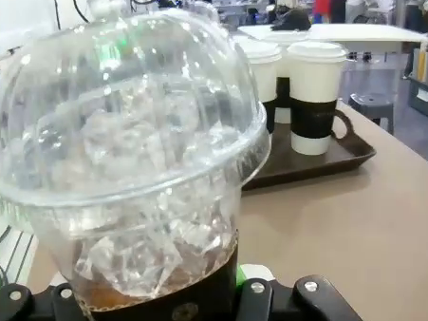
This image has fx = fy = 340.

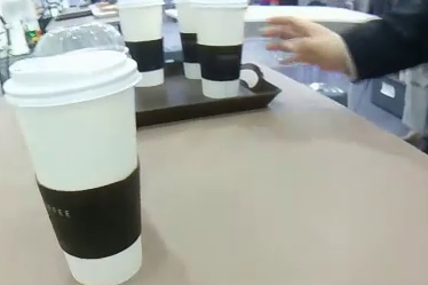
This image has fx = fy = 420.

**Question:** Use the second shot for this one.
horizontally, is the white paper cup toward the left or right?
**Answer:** Left.

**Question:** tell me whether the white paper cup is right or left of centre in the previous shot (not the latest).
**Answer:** Right.

